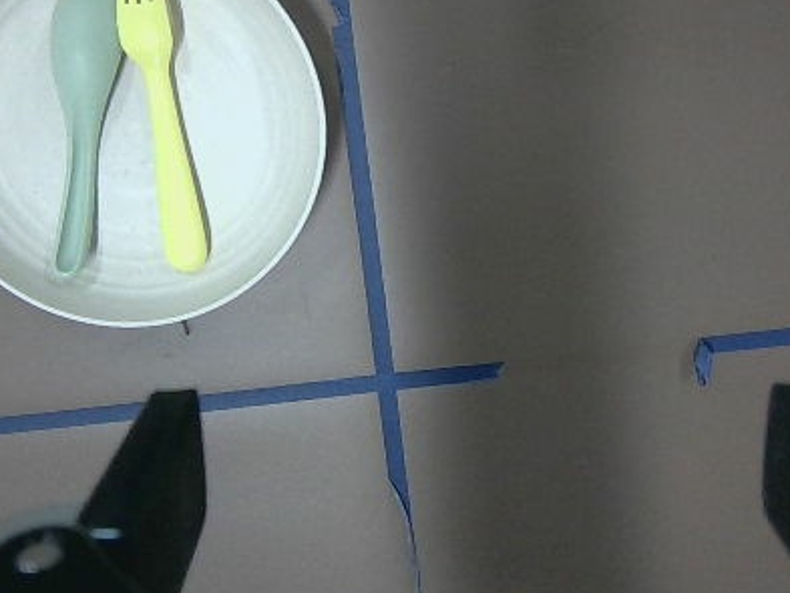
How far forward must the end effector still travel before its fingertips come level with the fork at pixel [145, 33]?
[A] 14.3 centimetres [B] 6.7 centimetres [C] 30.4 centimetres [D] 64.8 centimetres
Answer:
[C]
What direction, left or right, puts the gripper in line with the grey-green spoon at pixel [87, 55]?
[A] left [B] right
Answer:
[A]
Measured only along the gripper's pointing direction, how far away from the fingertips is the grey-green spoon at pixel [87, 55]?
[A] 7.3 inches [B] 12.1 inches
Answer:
[B]
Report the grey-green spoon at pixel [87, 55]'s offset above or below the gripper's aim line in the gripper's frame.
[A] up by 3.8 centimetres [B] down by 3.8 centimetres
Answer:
[A]
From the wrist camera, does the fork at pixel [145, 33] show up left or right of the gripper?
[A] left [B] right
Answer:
[A]
